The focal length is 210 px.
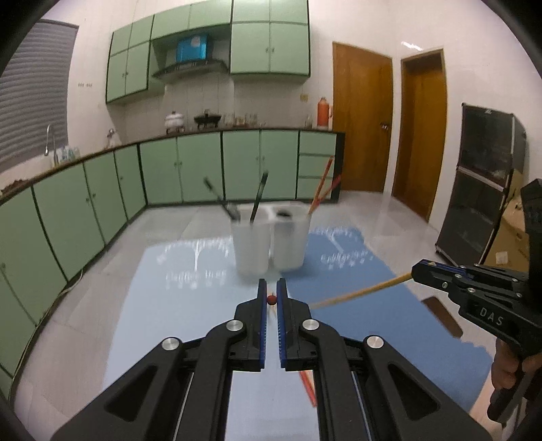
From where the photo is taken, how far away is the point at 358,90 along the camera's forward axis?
79.48 inches

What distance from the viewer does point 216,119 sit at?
6.341 ft

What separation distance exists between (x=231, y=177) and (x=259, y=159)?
1.081 ft

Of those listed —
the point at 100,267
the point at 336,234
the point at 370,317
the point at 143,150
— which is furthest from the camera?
the point at 143,150

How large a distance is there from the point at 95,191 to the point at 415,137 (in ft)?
11.57

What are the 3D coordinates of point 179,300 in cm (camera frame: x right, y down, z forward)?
(-16.9, 12.9, 34.1)

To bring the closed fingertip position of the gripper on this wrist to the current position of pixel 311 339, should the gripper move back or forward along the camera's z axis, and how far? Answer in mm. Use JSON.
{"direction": "back", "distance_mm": 61}

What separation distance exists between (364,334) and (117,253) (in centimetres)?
169.4

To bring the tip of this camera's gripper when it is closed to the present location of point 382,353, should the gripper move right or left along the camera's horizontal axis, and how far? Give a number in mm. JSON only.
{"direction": "right", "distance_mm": 38}

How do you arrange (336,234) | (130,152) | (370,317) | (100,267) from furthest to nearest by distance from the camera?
(130,152) → (100,267) → (336,234) → (370,317)

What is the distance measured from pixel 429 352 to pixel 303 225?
0.33 metres

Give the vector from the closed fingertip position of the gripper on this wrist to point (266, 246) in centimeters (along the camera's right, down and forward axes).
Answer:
(-0.8, -0.6, 26.1)

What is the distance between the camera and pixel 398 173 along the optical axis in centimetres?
241.1

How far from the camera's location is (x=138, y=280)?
0.38 meters

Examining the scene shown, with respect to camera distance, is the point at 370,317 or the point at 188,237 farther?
the point at 188,237

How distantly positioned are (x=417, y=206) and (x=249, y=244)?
269.3 cm

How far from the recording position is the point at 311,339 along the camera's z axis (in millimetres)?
70

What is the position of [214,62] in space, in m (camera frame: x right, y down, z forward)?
(-0.544, -1.634, 1.470)

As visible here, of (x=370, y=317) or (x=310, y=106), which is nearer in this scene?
(x=370, y=317)

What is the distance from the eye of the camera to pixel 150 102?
6.375ft

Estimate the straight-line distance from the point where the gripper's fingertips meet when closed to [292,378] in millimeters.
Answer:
188

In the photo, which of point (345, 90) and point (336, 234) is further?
point (345, 90)

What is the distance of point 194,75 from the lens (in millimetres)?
1781

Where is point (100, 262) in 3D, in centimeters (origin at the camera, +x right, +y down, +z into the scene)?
(-130.5, 24.5, 117.9)

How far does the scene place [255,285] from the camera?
38.9 centimetres

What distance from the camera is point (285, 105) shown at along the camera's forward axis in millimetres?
2120

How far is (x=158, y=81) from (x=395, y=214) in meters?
3.10
